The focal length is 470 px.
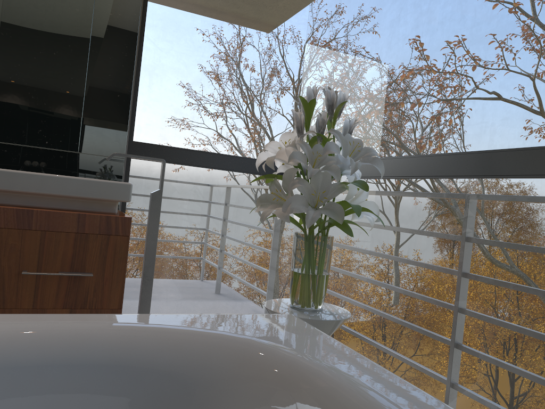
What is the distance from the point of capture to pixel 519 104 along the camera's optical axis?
10.7 metres

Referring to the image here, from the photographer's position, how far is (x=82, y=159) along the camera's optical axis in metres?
2.39

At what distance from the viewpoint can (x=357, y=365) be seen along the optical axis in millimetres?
1025

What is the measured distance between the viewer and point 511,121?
3.25 m

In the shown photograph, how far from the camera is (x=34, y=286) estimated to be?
6.25ft

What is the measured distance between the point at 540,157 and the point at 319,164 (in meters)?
0.66

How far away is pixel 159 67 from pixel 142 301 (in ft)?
11.1

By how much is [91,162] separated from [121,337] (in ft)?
4.99

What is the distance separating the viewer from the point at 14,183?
1.91m

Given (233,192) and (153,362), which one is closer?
(153,362)

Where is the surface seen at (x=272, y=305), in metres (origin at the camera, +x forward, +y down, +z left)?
(1.64, 0.37, 0.00)

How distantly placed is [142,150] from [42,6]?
0.82m

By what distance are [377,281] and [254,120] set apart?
14454mm

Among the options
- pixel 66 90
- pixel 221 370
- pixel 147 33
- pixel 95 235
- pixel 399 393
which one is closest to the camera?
pixel 399 393

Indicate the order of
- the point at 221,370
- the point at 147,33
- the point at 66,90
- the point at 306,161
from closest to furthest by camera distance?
the point at 221,370 < the point at 306,161 < the point at 66,90 < the point at 147,33

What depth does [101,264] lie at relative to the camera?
2.01 meters

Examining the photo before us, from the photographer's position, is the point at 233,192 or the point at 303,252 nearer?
the point at 303,252

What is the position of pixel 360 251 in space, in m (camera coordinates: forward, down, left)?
(6.32, 0.69, -1.17)

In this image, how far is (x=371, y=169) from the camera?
84.2 inches

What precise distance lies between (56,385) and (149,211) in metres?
1.31

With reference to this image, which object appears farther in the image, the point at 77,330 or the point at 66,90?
the point at 66,90

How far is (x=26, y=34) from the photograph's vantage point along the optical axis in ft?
7.39

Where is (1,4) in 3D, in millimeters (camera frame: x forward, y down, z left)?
(2410, -996, 1382)
